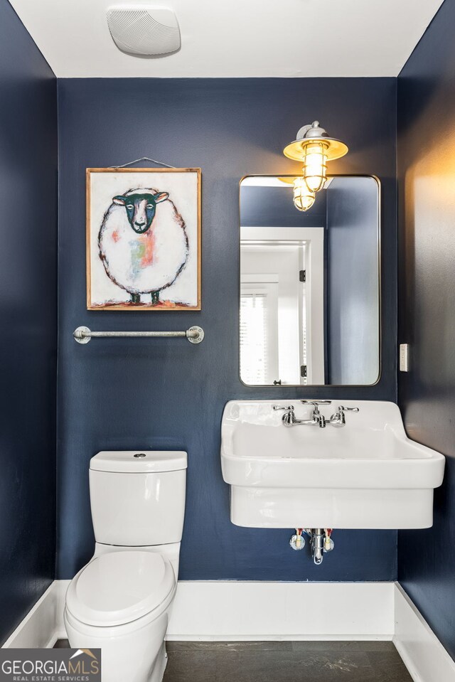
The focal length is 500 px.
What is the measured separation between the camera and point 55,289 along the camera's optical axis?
6.93 feet

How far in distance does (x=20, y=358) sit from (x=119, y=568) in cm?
80

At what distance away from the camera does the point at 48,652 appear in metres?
1.62

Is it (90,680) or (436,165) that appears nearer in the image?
(90,680)

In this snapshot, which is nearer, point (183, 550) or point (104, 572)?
point (104, 572)

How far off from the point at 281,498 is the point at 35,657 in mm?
972

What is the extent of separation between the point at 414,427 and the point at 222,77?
1650 millimetres

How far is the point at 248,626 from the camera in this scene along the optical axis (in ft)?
6.77

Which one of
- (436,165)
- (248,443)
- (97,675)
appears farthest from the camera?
(248,443)

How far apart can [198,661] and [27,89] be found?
2.24 m

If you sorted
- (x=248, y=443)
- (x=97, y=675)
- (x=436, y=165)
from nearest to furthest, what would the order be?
(x=97, y=675) → (x=436, y=165) → (x=248, y=443)

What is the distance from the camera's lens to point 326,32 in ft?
6.01

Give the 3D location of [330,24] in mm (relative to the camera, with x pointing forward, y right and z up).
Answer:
(1788, 371, 1133)

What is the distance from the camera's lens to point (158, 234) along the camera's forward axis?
211 cm

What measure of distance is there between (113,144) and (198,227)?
514 millimetres

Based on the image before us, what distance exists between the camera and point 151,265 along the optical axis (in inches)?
83.1

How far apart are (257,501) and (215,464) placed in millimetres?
509

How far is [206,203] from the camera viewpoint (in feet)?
6.98

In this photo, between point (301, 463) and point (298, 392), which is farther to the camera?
point (298, 392)

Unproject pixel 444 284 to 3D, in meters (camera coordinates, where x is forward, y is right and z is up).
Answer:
(1.66, 0.72, 0.19)

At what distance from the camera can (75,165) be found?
2.14 m

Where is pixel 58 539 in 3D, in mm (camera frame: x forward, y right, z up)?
(2123, -718, -844)

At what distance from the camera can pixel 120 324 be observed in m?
2.14
